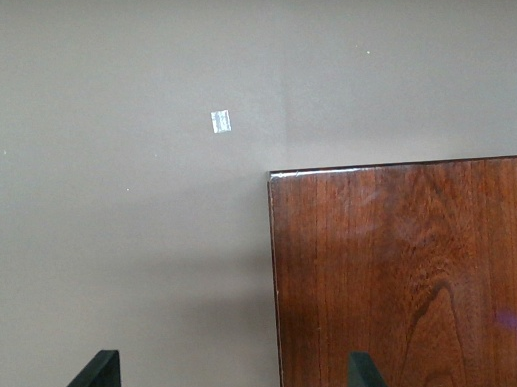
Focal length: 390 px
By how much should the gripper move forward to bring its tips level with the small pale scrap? 0.402 m.
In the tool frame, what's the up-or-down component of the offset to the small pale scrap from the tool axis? Up 0.165 m.
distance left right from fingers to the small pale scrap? Left 0.047 m.
